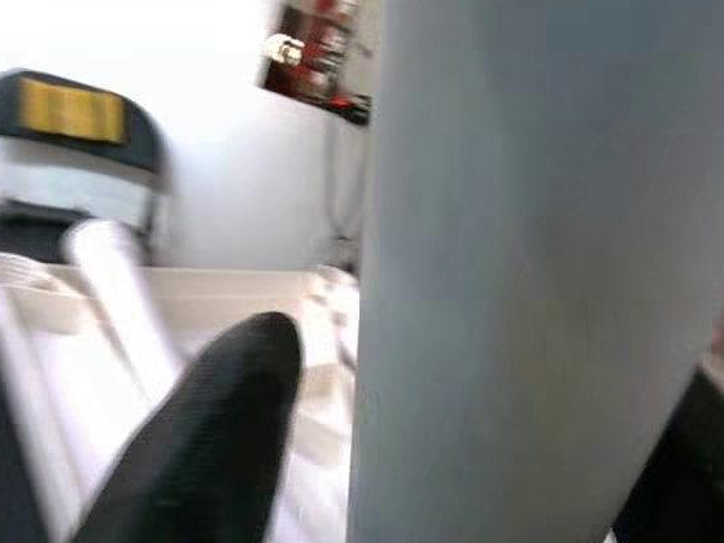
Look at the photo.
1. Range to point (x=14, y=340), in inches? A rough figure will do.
14 inches
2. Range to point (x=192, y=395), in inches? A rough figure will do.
3 inches
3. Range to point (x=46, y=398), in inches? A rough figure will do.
12 inches
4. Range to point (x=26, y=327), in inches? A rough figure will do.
14 inches
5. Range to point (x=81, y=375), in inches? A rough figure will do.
13 inches
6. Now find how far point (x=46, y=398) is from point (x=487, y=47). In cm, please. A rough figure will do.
33 centimetres
